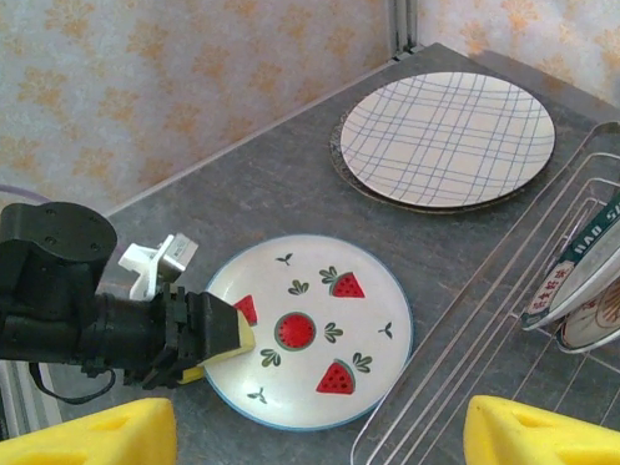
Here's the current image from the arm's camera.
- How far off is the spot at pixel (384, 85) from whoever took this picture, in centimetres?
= 74.2
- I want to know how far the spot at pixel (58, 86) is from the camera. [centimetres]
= 60.2
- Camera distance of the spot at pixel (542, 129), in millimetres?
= 572
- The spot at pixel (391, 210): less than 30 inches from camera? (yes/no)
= Yes
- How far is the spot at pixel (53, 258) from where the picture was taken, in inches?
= 12.0
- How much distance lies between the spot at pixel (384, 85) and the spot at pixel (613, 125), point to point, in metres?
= 0.364
